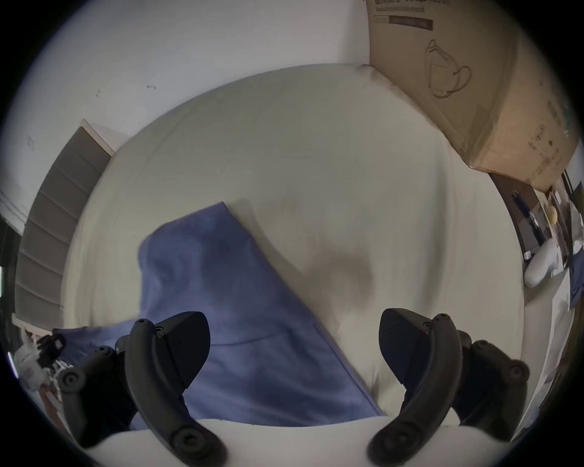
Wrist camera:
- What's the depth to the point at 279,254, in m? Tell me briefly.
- The estimated depth of the point at 279,254 from the camera is 0.160m.
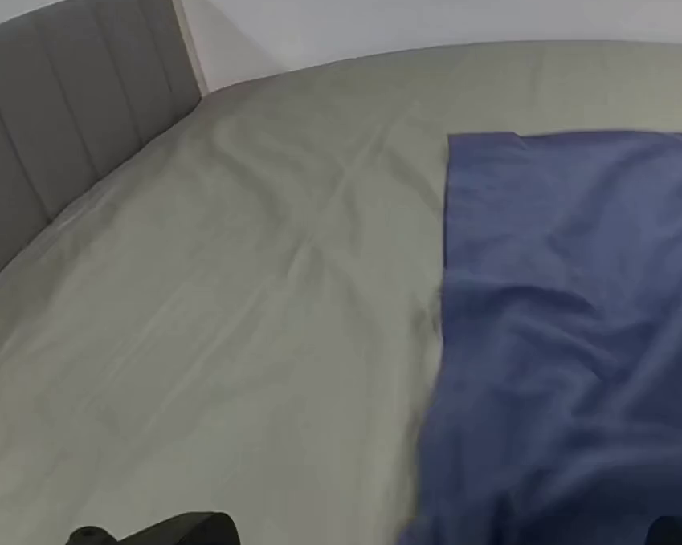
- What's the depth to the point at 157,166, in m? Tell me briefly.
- The estimated depth of the point at 157,166 from the camera is 0.714m.
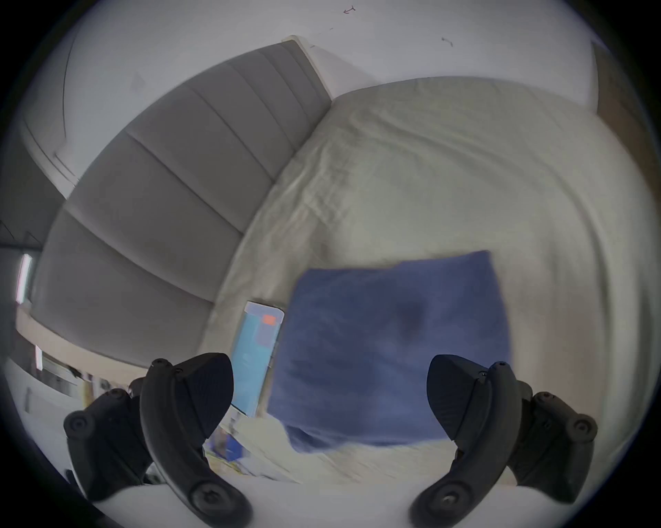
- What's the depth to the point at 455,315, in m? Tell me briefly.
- The estimated depth of the point at 455,315 from the camera is 0.163m.
